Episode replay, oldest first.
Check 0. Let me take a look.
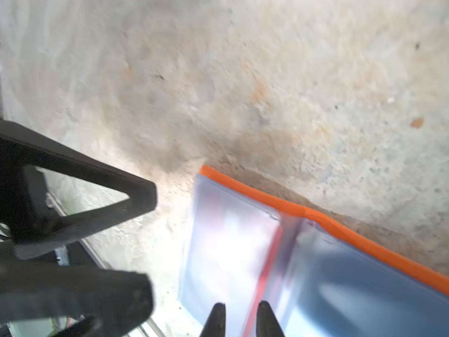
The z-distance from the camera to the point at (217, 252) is 13 centimetres.
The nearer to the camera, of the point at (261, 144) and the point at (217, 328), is the point at (217, 328).
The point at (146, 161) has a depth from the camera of 18 centimetres.
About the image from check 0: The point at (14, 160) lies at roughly 11 centimetres from the camera.
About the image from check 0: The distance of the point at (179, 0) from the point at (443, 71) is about 14 centimetres.
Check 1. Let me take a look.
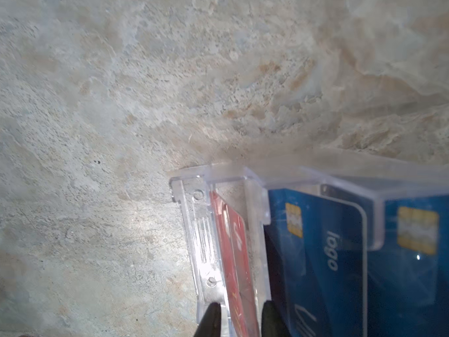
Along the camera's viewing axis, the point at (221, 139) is 15 centimetres out.
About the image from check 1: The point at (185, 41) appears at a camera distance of 14 centimetres.
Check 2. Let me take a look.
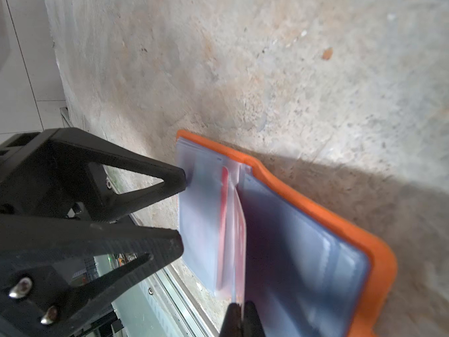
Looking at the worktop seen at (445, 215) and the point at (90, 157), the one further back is the point at (90, 157).
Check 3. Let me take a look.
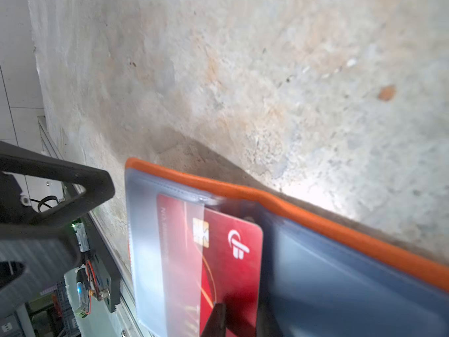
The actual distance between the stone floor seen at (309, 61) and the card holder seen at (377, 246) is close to 5 centimetres.
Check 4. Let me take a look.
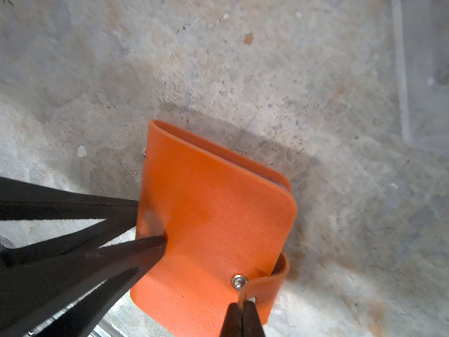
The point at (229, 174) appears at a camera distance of 9 centimetres.
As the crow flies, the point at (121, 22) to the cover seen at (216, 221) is 10 centimetres.
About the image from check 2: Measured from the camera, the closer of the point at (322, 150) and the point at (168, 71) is the point at (322, 150).
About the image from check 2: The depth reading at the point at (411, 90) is 6 centimetres.
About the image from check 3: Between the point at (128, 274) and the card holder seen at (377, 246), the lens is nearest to the card holder seen at (377, 246).
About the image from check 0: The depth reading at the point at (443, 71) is 7 centimetres.
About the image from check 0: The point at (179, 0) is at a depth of 14 centimetres.
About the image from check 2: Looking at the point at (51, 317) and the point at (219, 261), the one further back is the point at (219, 261).
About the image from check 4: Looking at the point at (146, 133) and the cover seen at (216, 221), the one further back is the point at (146, 133).
